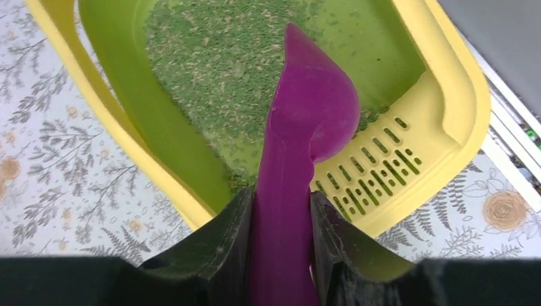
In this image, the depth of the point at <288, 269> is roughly 114 mm.
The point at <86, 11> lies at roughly 352 mm from the camera.
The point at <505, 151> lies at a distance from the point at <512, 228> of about 78 mm.
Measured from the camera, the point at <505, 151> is 353 mm away.
